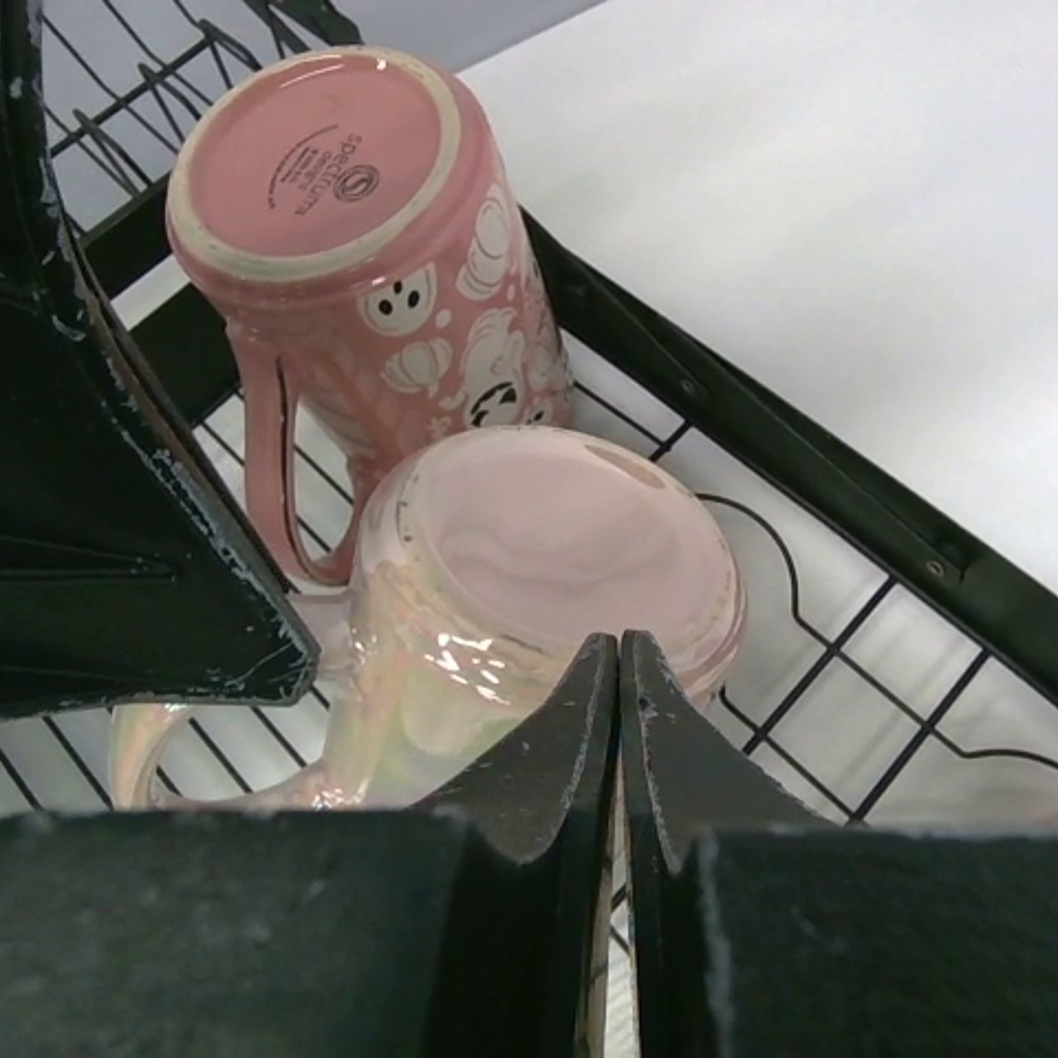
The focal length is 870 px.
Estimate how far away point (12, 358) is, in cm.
10.0
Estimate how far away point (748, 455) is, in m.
0.298
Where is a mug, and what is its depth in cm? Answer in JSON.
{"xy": [344, 219], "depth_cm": 20.6}
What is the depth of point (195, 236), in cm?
20.6
